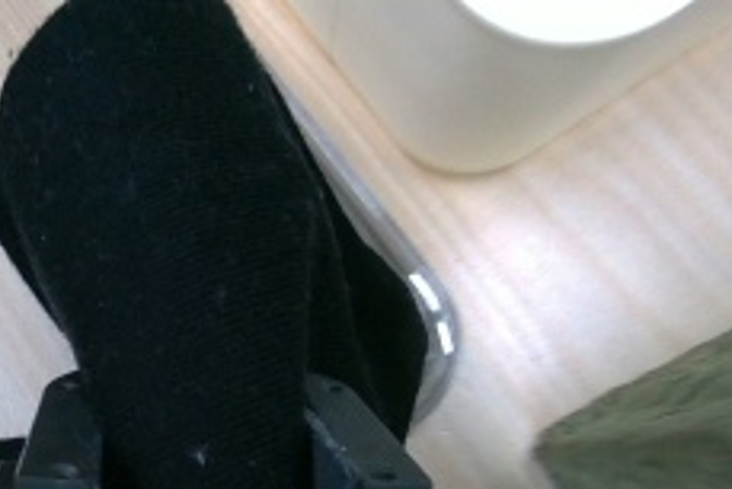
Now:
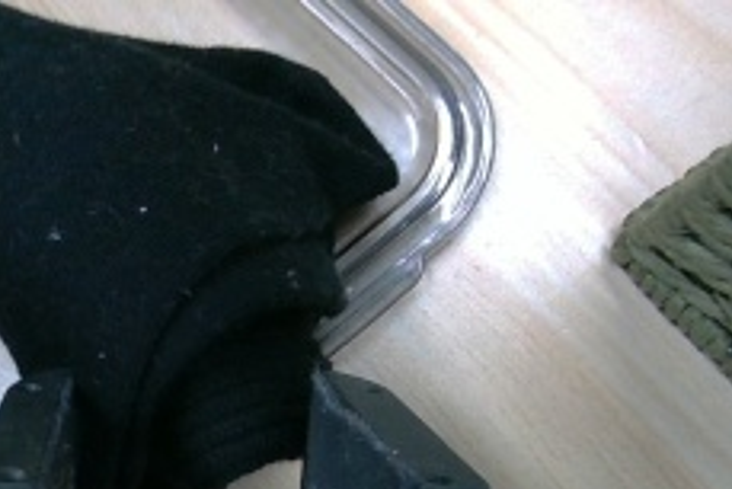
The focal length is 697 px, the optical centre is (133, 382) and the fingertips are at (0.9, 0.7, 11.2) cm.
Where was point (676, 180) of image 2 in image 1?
[587, 404]
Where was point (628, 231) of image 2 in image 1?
[549, 437]
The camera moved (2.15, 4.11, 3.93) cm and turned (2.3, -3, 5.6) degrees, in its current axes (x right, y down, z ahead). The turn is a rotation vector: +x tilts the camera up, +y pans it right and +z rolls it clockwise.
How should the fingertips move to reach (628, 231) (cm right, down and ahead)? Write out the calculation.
In image 1: (549, 437)
Lens distortion: small
Corrected for the turn = (549, 437) rotated by (-2.3, 3, -5.6) degrees = (606, 423)
Shift in y = 423 - 231 = 192 px
Pixels from centre = 423 - 382 = 41 px
Depth = (focal length * move down - pixels from centre * move ahead) / shift = (697 * 4.11 - 41 * 3.93) / 192 = (2864.67 - 161.13) / 192 = 2703.54 / 192 = 14.1 cm
Right of the camera = (x - centre x) * depth / focal length = (628 - 133) * 14.1 / 697 = 10.0 cm
Down from the camera = (y - centre y) * depth / focal length = (231 - 382) * 14.1 / 697 = -3.1 cm
From the fingertips = (right, down, depth) - fingertips = (10.0, -3.1, 14.1) - (0.9, 0.7, 11.2) = (9.1, -3.8, 2.9) cm
Between the fingers? no
